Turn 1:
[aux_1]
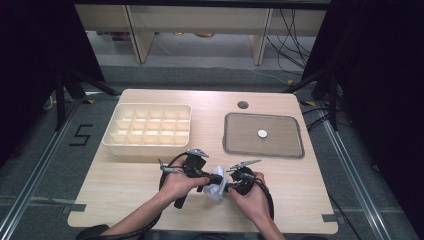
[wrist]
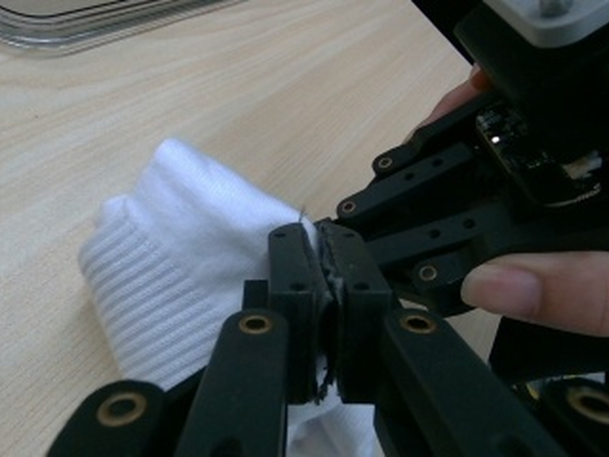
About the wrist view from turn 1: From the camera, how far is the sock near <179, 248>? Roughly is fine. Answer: ~4 inches
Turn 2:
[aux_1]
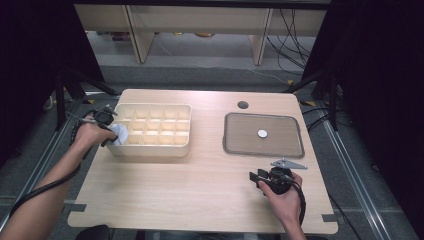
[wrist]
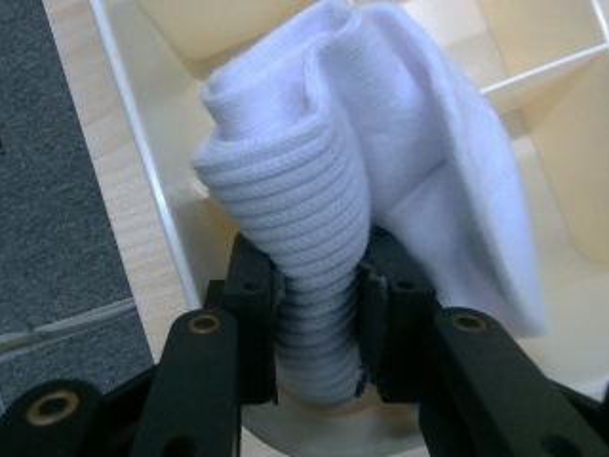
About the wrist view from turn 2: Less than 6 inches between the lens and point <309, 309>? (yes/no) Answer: Yes
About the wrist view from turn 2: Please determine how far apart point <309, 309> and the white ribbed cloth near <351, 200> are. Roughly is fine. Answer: ~1 inch
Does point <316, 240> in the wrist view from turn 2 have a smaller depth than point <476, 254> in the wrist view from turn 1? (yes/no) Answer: Yes
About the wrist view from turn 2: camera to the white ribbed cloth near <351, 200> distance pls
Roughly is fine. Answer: ~3 inches
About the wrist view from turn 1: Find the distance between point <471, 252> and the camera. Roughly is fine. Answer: ~5 inches
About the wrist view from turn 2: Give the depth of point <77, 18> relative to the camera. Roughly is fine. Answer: ~7 inches
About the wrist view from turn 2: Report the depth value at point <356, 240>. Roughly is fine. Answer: ~3 inches
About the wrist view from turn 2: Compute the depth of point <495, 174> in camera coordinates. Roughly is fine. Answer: ~3 inches
